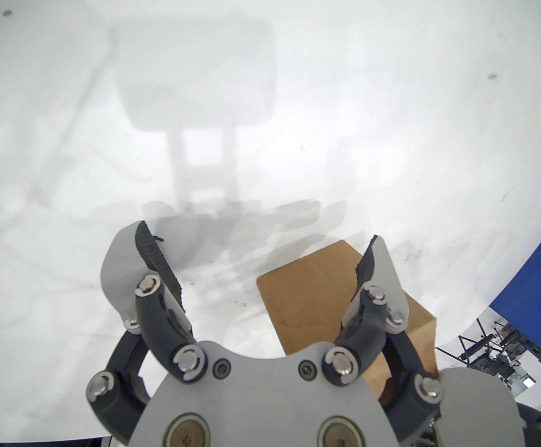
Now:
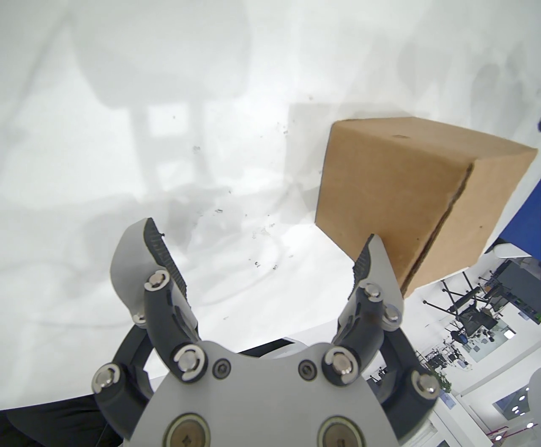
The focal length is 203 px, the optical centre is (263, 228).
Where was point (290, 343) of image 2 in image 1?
hidden
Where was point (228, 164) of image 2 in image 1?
hidden
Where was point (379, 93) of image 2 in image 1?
[283, 247]
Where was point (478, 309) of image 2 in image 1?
[492, 357]
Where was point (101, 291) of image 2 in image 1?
[53, 380]
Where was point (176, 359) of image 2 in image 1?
on the gripper
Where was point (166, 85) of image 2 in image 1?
[81, 271]
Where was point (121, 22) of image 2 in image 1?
[40, 242]
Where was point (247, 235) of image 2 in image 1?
hidden
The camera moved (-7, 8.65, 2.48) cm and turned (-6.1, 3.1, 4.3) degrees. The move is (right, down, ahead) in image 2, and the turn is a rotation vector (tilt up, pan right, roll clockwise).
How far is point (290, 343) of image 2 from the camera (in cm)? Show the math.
In image 1: hidden, so can't triangulate
Depth ≈ 44.8 cm
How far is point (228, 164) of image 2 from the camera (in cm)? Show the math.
In image 1: hidden, so can't triangulate
Depth ≈ 11.9 cm
